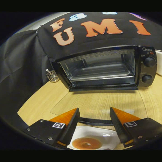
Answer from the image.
- Depth-wise, the small rack located at (52,76) or the toaster oven located at (103,67): which comes first? Tell me briefly.
- the toaster oven
- Depth-wise, the point at (50,91) or the point at (44,59): which comes first? Tell me briefly.
- the point at (50,91)
- Depth-wise, the point at (87,72) or the point at (84,102): which comes first? Tell me briefly.
- the point at (84,102)
- Depth-wise, the point at (137,76) or the point at (137,58): which comes first? Tell me briefly.
- the point at (137,58)
